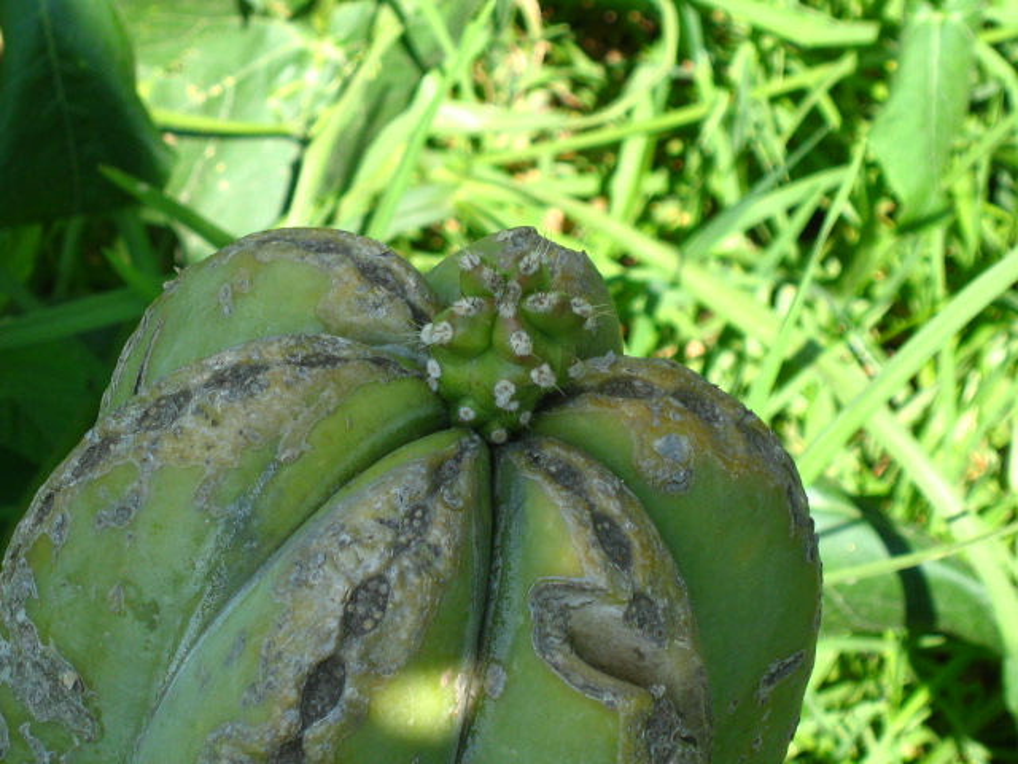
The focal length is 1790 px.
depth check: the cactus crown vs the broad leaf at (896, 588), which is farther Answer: broad leaf
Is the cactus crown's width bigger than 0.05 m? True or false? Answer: false
